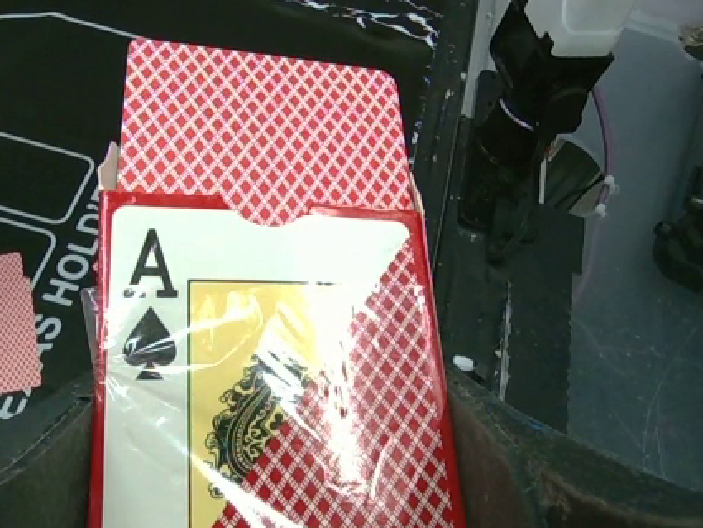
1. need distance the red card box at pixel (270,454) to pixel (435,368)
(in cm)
4 cm.
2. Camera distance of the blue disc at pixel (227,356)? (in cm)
I don't see the blue disc anywhere in the frame.
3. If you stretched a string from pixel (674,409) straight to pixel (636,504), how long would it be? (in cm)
52 cm.
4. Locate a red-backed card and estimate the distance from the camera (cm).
(262,123), 14 cm
